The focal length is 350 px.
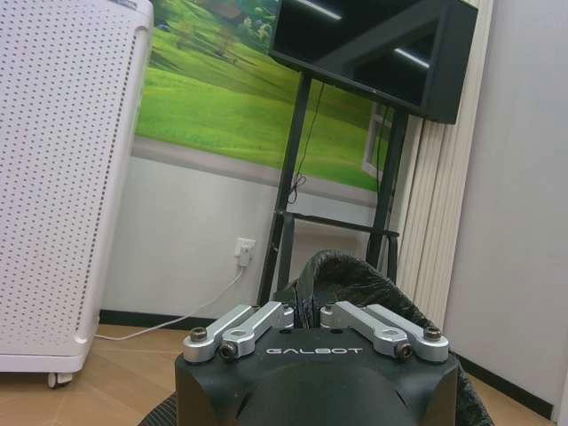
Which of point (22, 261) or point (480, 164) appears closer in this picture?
point (22, 261)

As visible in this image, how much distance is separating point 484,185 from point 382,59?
0.829 meters

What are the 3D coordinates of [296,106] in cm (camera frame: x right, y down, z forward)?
(5.0, -47.6, 149.3)

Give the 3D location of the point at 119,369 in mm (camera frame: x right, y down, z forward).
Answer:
(-518, 473, 1090)

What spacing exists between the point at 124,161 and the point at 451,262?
1.600m

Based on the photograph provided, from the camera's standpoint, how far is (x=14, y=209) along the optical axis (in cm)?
84.4

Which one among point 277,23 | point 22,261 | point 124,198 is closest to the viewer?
point 22,261

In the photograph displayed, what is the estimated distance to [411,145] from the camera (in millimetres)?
1728

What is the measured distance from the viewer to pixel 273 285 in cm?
161.1

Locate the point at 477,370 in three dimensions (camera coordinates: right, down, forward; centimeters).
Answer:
(89.9, 70.8, 162.1)

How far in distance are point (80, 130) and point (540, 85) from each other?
1.850m

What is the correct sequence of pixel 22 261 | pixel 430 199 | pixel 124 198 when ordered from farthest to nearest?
pixel 430 199, pixel 124 198, pixel 22 261

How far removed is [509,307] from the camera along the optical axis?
153.4cm

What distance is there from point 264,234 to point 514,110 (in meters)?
1.338

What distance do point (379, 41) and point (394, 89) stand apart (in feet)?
0.677

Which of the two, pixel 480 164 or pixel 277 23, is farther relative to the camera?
pixel 480 164

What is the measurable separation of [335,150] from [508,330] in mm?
1118

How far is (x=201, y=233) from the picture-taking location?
152.2 centimetres

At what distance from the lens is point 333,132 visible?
169.9 centimetres

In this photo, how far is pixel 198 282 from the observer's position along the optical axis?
153.2cm

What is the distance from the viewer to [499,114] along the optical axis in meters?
1.739

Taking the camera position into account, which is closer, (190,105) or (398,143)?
(190,105)

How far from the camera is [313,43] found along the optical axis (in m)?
1.358
